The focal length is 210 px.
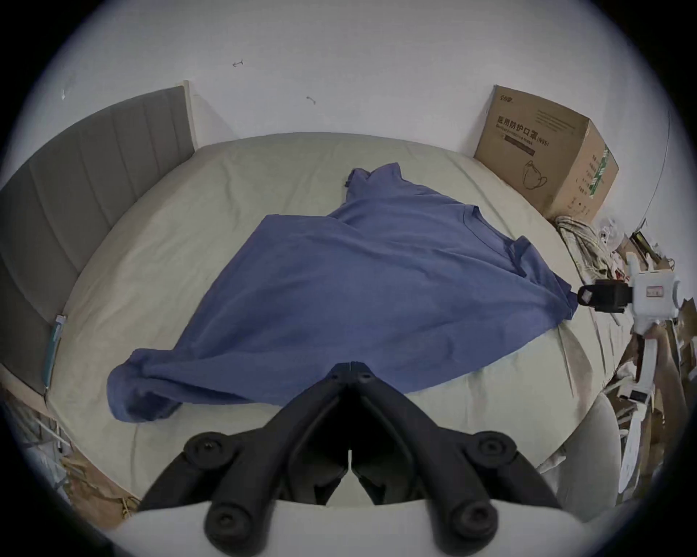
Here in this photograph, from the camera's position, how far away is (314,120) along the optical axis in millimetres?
754

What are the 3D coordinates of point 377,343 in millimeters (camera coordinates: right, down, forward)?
(29, 65, 202)

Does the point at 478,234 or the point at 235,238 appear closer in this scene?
the point at 235,238

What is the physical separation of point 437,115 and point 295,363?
1187mm

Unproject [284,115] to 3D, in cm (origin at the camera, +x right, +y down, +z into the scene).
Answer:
(-29.1, -74.3, 71.1)

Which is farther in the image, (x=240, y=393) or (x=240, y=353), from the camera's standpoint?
(x=240, y=353)

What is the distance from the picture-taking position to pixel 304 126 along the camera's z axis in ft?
2.52

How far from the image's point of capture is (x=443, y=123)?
79.0cm

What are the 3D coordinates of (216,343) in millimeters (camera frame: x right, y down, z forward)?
(-136, 66, 178)

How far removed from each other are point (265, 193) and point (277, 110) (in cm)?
68.0

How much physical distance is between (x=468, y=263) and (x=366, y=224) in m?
0.17

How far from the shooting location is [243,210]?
32.9 cm

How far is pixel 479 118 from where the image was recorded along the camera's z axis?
74.7cm

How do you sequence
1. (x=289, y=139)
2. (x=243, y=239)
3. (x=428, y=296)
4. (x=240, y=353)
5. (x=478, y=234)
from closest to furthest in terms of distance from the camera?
(x=240, y=353)
(x=428, y=296)
(x=243, y=239)
(x=478, y=234)
(x=289, y=139)

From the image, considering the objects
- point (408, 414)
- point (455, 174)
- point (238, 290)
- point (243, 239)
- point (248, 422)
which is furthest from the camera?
point (455, 174)

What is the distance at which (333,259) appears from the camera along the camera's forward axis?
10.23 inches

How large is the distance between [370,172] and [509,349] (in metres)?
0.45

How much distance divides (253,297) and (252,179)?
34.9 cm

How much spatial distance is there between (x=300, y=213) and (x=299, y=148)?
43.2 centimetres

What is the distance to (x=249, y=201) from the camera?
13.74 inches

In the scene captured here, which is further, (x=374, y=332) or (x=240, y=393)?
(x=374, y=332)

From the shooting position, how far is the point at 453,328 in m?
0.21

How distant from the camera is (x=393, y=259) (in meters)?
0.27
